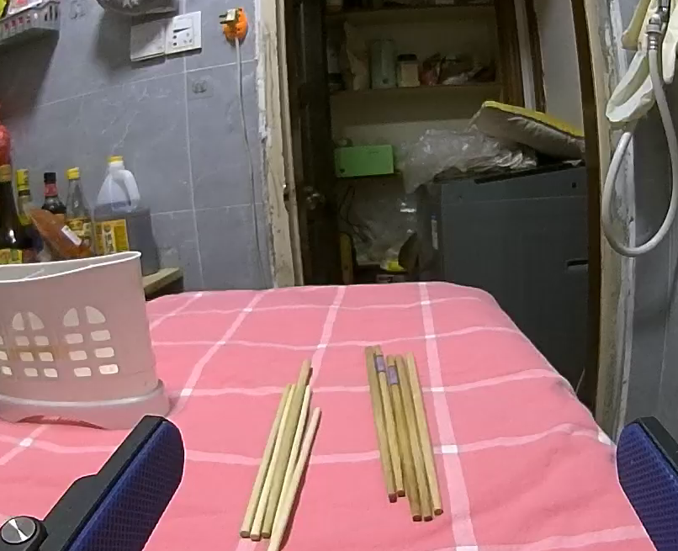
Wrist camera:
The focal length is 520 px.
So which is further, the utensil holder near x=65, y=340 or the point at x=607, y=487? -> utensil holder near x=65, y=340
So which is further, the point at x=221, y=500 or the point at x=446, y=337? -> point at x=446, y=337
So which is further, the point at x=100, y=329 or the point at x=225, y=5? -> point at x=225, y=5
